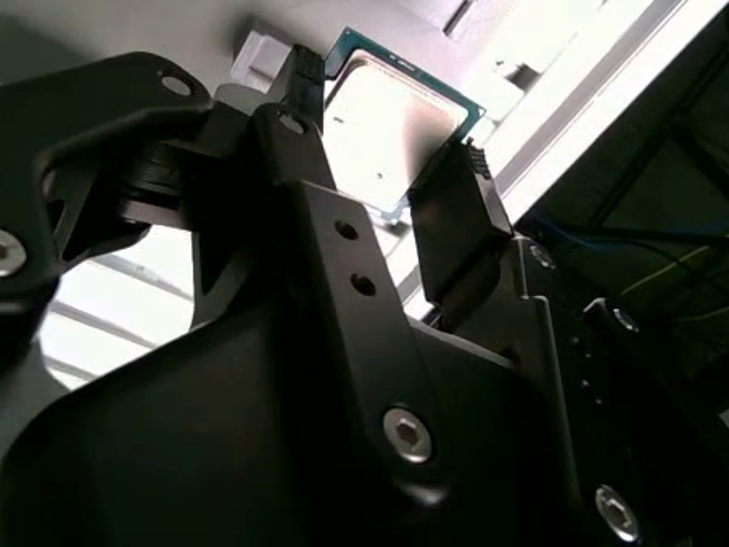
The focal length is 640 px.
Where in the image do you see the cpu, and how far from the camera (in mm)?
[399,124], 150 mm

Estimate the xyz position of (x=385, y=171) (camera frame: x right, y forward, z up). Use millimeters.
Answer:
(5, 159, 25)

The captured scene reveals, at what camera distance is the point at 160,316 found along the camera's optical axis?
0.298 metres

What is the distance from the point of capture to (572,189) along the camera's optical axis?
4.123ft

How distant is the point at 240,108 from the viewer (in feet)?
0.403

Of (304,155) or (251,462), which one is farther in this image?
(304,155)

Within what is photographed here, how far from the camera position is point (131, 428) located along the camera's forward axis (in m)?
0.061

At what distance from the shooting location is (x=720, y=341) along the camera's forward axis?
1.572 m

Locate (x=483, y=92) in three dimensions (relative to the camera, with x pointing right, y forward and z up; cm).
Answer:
(4.4, 23.5, 6.7)

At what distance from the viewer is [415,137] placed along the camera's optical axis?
153 mm

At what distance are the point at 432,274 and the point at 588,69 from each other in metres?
0.129

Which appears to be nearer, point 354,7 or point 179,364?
point 179,364

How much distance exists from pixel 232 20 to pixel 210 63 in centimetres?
1.7

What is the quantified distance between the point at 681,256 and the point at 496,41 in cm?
131.0

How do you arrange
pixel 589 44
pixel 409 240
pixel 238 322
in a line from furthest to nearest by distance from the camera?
pixel 409 240, pixel 589 44, pixel 238 322

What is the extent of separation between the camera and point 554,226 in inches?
49.87

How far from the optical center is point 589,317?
12.5 centimetres

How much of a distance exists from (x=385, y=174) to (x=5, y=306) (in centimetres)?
11.0
